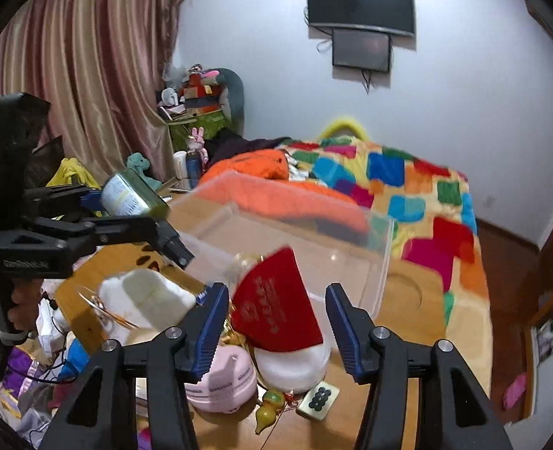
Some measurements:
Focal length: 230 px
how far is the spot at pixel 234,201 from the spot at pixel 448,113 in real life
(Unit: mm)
about 1620mm

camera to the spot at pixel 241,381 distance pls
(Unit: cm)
about 13cm

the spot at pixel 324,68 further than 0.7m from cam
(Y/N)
Y

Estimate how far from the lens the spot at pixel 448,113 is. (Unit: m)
about 1.09m

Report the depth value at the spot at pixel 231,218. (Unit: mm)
about 377mm

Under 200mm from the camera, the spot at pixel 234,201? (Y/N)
N

